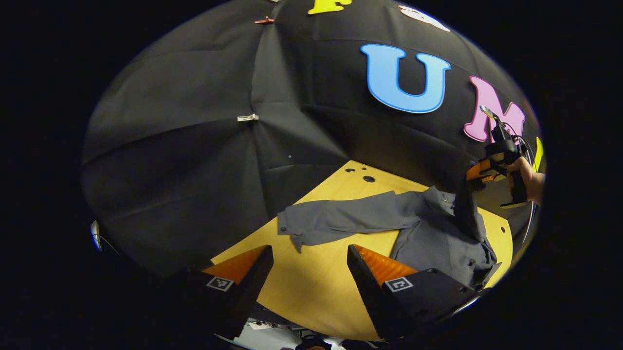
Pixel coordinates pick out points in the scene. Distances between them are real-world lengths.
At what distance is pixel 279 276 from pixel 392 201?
1.420 feet

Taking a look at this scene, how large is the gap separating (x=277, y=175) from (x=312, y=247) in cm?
53.5

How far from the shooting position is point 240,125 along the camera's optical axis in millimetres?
582

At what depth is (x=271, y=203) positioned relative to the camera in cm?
83.0

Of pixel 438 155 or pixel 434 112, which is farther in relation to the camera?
pixel 438 155

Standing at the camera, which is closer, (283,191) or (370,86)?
(370,86)

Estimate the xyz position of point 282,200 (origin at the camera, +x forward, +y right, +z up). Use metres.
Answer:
(0.860, -0.162, -0.138)

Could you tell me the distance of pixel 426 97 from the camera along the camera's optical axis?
1.179ft

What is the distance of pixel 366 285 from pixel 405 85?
62.3 cm

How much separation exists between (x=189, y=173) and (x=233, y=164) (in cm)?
20.5

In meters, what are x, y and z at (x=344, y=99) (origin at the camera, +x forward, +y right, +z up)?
(0.570, 0.141, 0.377)

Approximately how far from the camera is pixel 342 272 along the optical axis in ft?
0.855

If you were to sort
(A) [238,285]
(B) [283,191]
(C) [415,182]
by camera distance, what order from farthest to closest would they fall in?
1. (B) [283,191]
2. (C) [415,182]
3. (A) [238,285]

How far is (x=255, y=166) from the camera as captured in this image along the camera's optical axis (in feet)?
2.314

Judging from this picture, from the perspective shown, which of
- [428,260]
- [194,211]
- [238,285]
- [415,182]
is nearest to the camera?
[238,285]

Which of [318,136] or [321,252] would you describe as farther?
[318,136]

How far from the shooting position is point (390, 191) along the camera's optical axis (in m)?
0.513

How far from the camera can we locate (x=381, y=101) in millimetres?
475

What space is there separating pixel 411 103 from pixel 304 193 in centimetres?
76.1

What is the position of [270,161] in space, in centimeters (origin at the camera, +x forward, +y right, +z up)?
(74.7, -19.7, 9.4)

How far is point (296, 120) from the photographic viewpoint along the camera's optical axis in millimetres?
706

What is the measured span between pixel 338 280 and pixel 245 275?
245mm

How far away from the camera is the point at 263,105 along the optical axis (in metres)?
0.610
